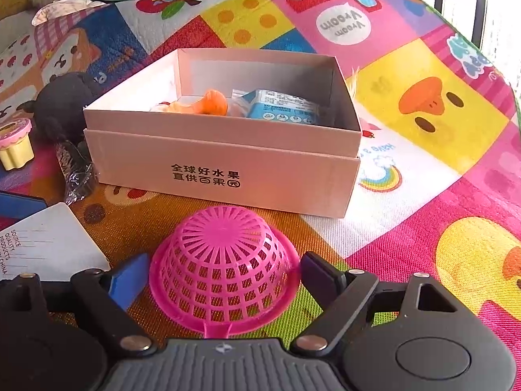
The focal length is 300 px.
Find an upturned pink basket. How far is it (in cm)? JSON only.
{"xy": [223, 270], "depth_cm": 12.1}
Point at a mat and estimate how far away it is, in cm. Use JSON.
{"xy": [419, 163], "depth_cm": 25.9}
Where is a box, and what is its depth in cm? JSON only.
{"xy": [220, 171], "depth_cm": 20.1}
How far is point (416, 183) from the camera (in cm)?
23.4
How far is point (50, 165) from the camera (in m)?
0.272
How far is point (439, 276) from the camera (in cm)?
15.4
